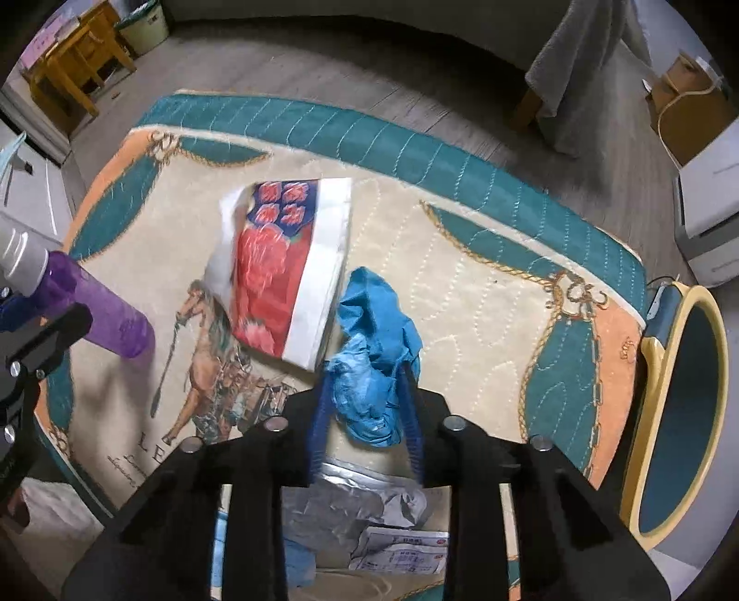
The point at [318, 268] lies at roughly 5.3 inches from the camera.
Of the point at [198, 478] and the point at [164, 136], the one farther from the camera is the point at [164, 136].
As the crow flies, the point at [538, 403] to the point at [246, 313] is 6.6 inches.
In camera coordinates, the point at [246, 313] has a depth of 5.2 inches.
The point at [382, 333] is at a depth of 4.5 inches.
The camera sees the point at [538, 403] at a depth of 5.3 inches.
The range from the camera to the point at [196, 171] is 6.5 inches.
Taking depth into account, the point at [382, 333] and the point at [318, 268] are 1.8 inches apart.
